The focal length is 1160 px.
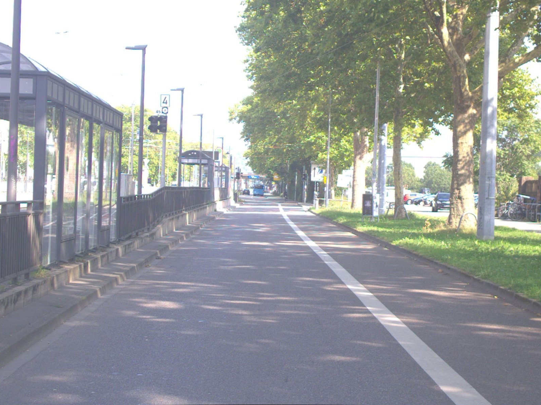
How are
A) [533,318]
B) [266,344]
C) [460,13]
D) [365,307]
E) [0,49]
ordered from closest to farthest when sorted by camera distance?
[266,344]
[533,318]
[365,307]
[0,49]
[460,13]

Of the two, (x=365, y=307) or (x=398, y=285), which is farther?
(x=398, y=285)

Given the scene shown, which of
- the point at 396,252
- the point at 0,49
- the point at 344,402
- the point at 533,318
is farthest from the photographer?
the point at 396,252

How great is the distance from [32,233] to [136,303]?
1.84m

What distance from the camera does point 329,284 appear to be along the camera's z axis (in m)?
17.9

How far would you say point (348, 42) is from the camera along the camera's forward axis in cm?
4391

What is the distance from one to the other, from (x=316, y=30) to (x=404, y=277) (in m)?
32.0

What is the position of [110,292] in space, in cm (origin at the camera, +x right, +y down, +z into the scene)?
(-219, 122, 1578)

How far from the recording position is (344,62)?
5038cm

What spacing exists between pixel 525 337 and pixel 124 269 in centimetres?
849

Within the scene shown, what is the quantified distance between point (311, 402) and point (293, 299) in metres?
7.22

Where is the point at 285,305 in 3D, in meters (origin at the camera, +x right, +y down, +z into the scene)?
(0.19, 1.30, 14.76)

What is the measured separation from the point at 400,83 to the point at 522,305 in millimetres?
35418

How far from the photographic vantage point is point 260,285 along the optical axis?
17514 millimetres

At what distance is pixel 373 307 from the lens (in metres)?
14.6

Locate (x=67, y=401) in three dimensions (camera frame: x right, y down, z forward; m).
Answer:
(-1.44, 1.40, 8.19)

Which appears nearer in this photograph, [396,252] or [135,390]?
[135,390]

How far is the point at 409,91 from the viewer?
53681 millimetres

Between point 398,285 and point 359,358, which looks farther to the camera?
point 398,285

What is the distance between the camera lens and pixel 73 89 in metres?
16.1

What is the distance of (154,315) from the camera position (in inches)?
526

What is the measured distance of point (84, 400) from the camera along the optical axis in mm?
8208

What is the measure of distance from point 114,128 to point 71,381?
1172 centimetres
